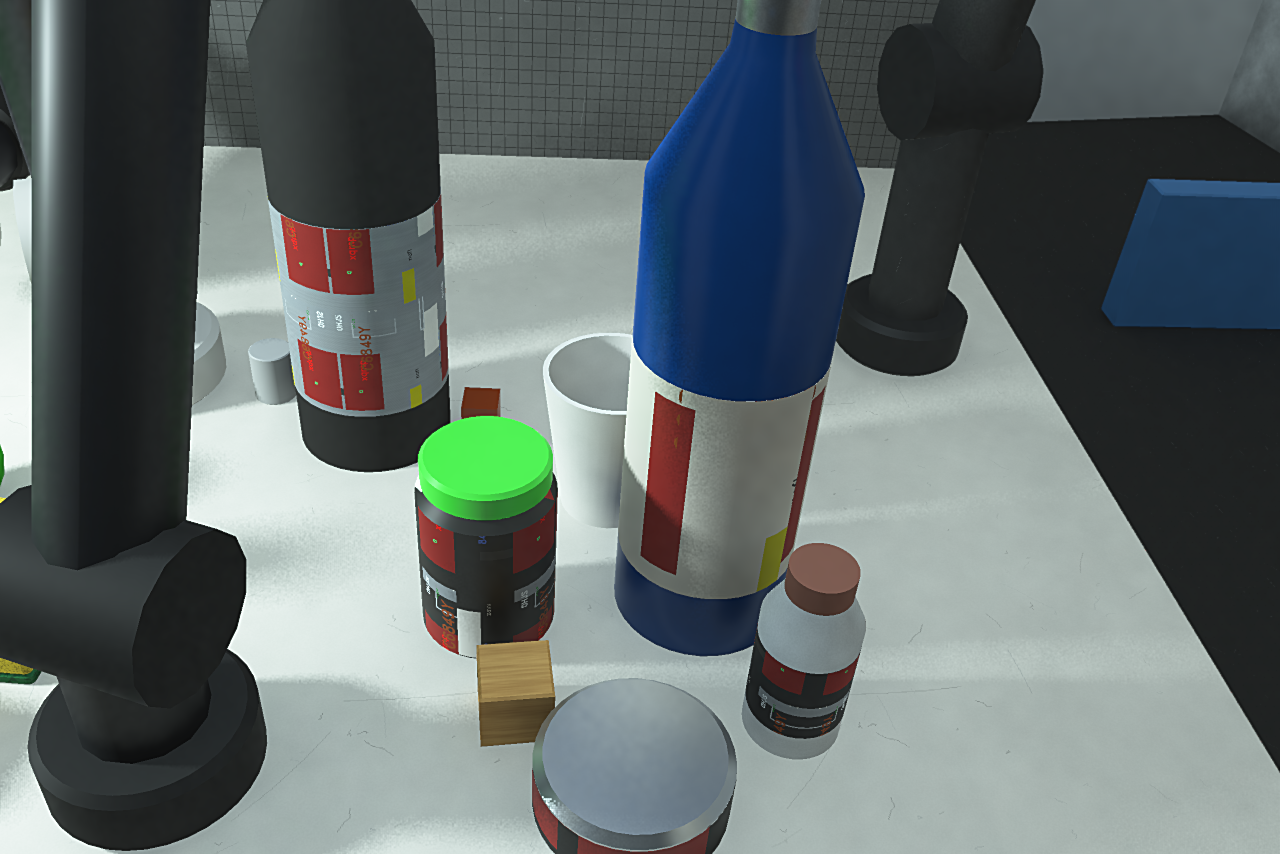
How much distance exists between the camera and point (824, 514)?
2.140 ft

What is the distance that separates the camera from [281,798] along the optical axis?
1.586 ft

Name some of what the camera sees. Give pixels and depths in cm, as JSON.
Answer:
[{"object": "cube", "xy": [513, 691], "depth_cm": 49.5}, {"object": "bottle", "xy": [733, 334], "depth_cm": 44.9}]

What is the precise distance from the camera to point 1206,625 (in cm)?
189.0

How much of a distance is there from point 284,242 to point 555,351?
5.85 inches

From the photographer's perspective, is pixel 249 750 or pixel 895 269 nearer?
pixel 249 750

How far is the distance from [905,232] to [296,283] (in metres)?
0.376

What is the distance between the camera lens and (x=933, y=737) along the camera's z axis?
53.2cm

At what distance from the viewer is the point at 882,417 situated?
0.731 m

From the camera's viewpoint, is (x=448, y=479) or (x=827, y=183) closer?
(x=827, y=183)

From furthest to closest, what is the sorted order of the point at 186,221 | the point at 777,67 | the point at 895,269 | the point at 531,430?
the point at 895,269, the point at 531,430, the point at 777,67, the point at 186,221

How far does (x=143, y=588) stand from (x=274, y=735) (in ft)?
0.463

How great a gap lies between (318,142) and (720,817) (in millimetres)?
350

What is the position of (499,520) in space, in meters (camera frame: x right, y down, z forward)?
(-0.061, 0.041, 0.498)

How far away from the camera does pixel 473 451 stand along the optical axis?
1.672 ft

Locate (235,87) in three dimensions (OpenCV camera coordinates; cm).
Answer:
(-33.7, -28.3, 95.4)

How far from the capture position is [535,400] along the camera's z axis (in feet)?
2.366

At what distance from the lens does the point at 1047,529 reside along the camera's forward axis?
2.148 ft
